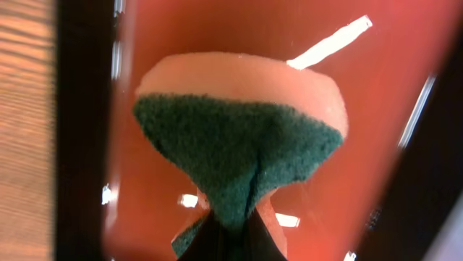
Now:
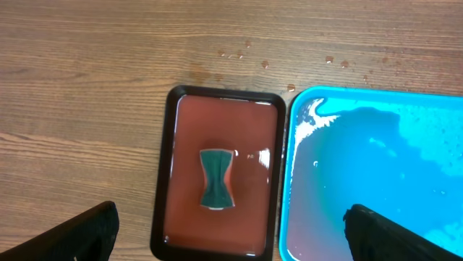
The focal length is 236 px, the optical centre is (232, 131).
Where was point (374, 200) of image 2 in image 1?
out of view
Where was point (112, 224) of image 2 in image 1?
on the gripper
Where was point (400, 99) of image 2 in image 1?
out of view
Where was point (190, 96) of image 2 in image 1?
out of view
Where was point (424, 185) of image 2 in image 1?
out of view
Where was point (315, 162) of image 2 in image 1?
out of view
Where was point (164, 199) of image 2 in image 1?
[100, 173]
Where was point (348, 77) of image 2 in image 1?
out of view
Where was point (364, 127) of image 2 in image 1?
out of view
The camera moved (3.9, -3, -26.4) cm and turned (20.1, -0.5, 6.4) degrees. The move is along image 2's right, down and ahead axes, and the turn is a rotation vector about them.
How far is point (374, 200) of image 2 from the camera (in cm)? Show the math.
Match in image 1: out of view, so can't triangulate
Depth: about 37.9 cm
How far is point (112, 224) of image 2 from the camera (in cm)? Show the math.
Match in image 1: it moves with the camera, so can't triangulate
Depth: about 9.1 cm
